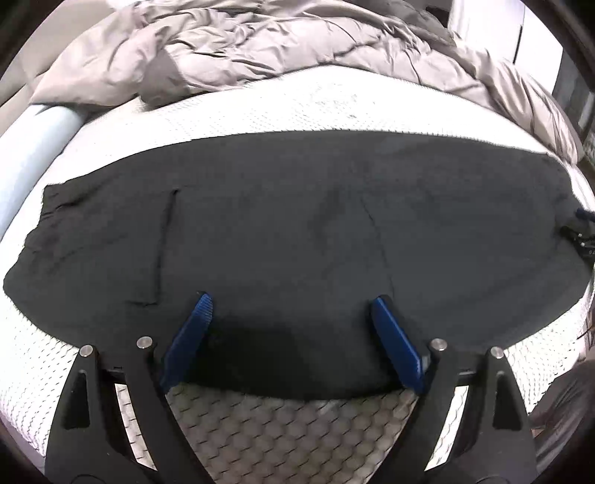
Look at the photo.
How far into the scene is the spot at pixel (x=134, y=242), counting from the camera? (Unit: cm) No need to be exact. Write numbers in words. fourteen centimetres
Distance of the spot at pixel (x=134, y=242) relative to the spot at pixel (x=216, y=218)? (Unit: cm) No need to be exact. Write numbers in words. seven centimetres
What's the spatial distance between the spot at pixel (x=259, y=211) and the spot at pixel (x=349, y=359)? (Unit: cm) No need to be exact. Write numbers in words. eleven centimetres
